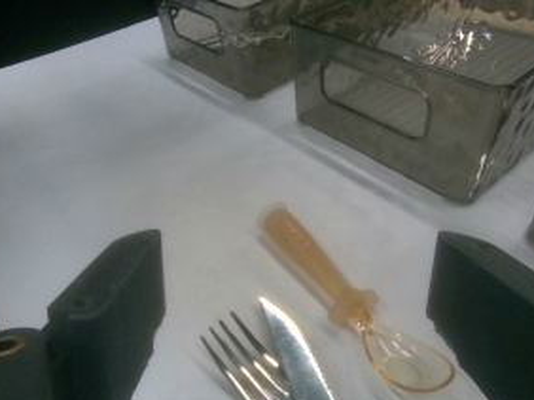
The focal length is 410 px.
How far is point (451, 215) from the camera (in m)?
0.24
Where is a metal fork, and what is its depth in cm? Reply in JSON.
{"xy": [258, 380], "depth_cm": 18.2}
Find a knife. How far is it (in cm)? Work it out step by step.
Position in the image: (313, 399)
Edge pixels: (290, 383), (321, 369)
Apparent size = √((321 - 290)² + (383 - 369)²) = 34 px
Real size ≈ 1.5 cm
Distance = focal length × real size / apparent size = 410 × 1.5 / 34 = 18.1 cm
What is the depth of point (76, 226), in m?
0.27
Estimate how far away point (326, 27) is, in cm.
30.2
